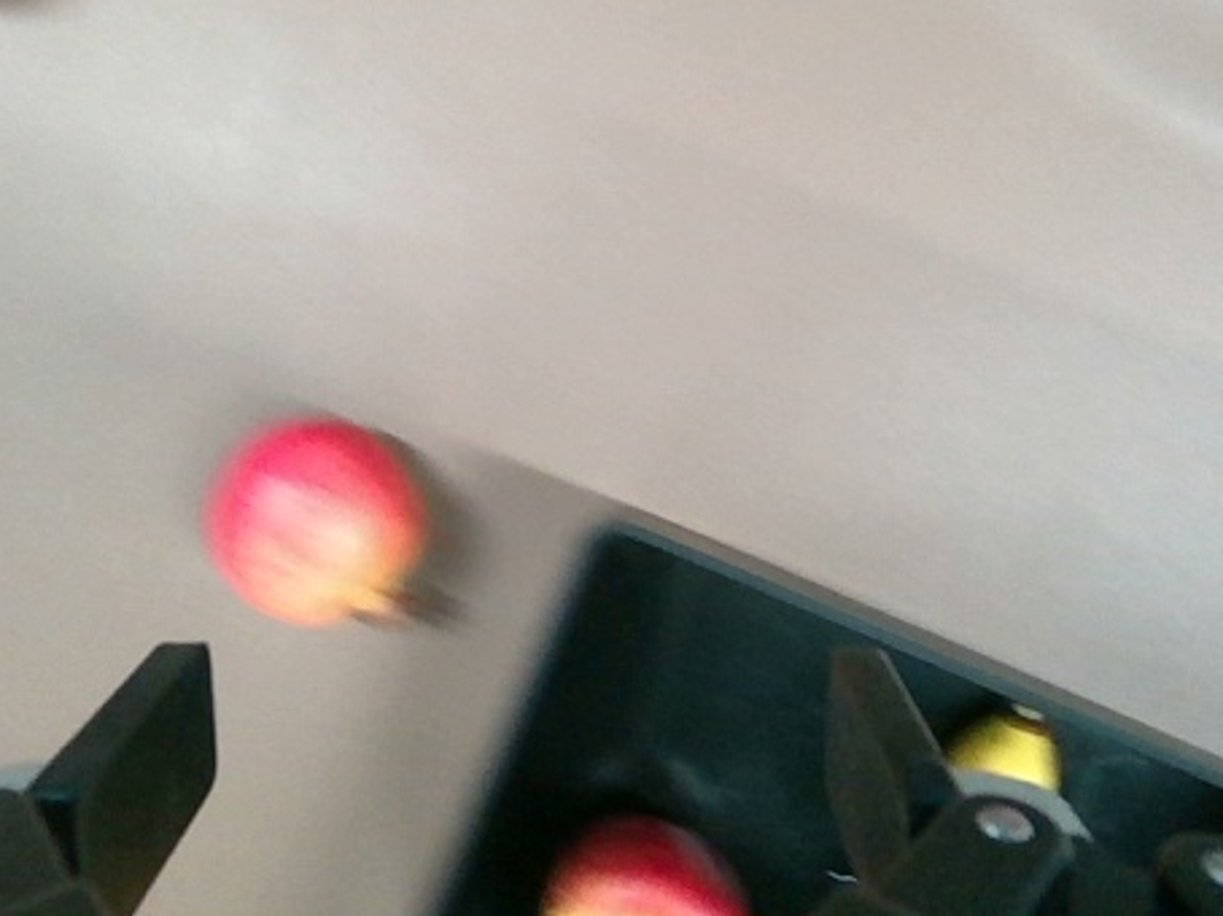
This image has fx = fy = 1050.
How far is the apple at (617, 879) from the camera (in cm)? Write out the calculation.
Real size: about 7.2 cm
Edge pixels: (548, 879), (734, 879)
Size in the image = 734 - 548 = 186 px
Depth = focal length * real size / size in the image = 1050 * 7.2 / 186 = 40.6 cm
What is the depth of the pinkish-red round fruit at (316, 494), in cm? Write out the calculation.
Real size: about 7.5 cm
Edge pixels: (316, 421), (316, 623)
Size in the image = 623 - 421 = 202 px
Depth = focal length * real size / size in the image = 1050 * 7.5 / 202 = 39.0 cm
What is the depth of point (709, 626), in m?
0.44
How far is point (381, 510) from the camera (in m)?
0.39
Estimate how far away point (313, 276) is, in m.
0.46
